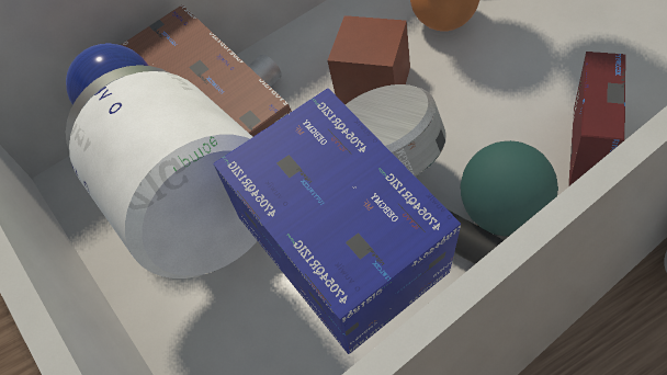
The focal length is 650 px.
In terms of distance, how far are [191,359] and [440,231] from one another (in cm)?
24.6

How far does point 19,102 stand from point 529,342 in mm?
419

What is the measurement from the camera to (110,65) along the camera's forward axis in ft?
1.413

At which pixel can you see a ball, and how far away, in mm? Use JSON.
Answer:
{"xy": [507, 185], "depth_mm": 414}

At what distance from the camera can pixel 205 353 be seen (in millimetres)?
453

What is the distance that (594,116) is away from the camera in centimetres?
43.6

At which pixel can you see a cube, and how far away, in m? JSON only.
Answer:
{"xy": [369, 56], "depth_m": 0.518}

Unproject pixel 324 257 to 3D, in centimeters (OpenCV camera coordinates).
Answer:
(-0.4, 3.0, 27.7)

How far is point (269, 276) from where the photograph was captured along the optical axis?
0.479 m

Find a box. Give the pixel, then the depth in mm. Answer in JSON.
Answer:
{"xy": [340, 217], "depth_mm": 285}

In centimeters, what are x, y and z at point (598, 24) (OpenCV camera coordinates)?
(24.0, -14.8, 57.4)

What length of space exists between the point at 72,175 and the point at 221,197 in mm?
278

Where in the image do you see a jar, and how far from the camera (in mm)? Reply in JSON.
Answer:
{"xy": [159, 169], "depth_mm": 315}

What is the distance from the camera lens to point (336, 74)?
0.533 meters

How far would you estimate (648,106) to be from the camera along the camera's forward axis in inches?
20.19

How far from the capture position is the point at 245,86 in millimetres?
468

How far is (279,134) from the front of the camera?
0.308m
